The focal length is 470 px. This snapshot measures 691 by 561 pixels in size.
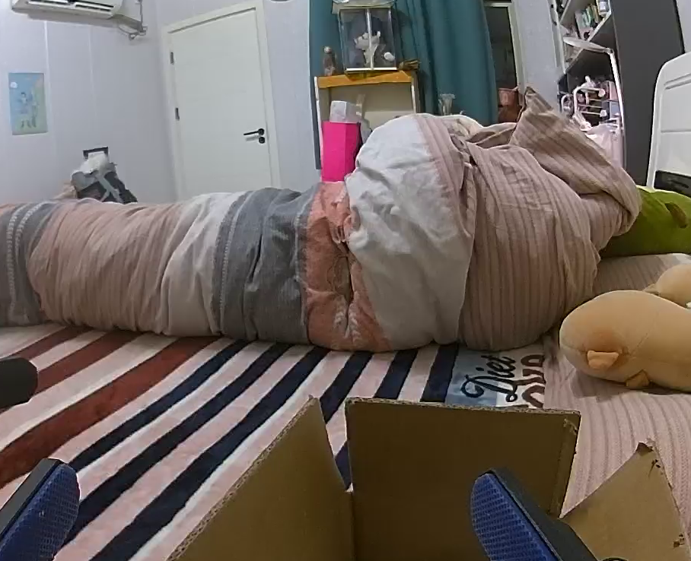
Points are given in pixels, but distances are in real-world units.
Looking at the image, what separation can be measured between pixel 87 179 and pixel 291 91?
1523 mm

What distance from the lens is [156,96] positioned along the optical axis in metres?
3.308

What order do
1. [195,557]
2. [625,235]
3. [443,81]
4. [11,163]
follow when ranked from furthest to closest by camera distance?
[443,81] > [11,163] > [625,235] > [195,557]

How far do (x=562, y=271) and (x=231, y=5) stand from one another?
3367mm

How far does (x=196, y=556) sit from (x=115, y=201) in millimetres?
2607

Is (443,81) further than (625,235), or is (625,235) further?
(443,81)

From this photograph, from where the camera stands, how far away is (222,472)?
0.436 metres

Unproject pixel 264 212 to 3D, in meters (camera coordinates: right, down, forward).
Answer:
(-0.131, -0.113, 0.761)

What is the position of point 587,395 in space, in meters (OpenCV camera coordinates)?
(0.267, 0.115, 0.448)

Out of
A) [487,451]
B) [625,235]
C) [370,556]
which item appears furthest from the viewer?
[625,235]

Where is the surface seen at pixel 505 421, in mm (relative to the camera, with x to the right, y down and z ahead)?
(83, 69, 221)

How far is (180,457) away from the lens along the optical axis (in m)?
0.458

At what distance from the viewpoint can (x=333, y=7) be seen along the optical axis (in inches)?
102.52

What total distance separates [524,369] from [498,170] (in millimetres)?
284

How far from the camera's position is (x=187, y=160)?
137.51 inches

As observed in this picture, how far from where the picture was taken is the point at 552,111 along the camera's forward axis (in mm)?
652

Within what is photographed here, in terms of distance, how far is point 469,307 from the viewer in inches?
25.98

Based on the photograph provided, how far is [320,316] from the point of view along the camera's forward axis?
0.715 m

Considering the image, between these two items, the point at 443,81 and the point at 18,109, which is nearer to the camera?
the point at 18,109

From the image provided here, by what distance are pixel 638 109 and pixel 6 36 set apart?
3113 millimetres

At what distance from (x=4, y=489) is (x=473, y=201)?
0.672 m

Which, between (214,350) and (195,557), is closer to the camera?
(195,557)

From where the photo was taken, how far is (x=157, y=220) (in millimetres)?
775
